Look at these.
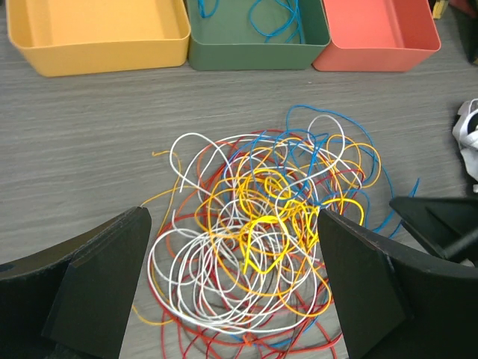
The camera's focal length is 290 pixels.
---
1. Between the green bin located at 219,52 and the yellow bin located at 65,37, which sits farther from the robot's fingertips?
the yellow bin
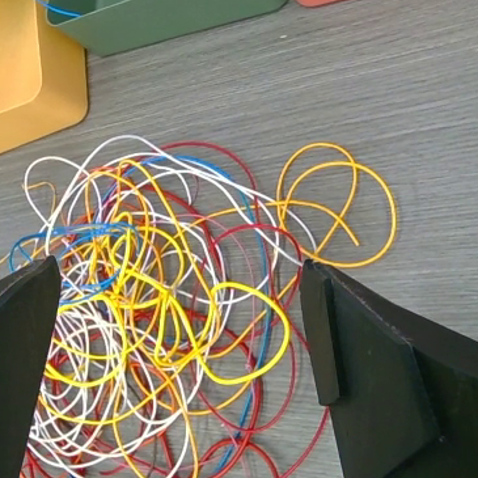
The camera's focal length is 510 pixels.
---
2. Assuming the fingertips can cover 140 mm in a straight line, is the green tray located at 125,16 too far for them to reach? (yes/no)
yes
